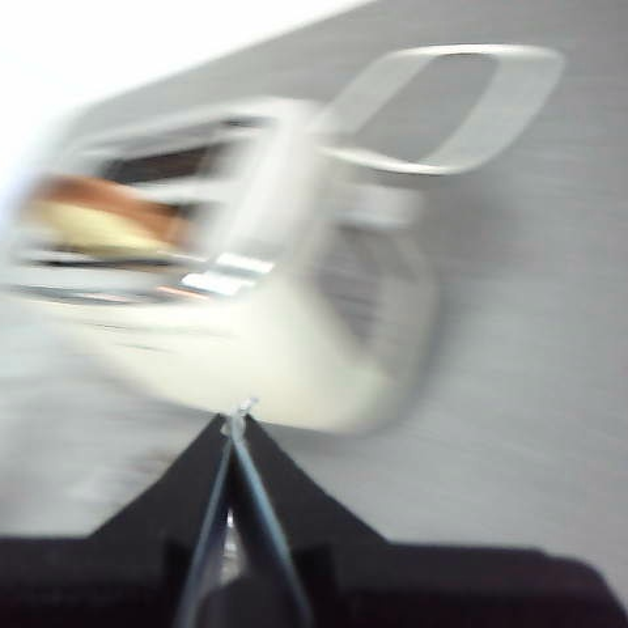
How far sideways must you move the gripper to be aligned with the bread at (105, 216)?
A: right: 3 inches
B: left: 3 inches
B

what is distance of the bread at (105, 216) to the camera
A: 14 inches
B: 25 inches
A

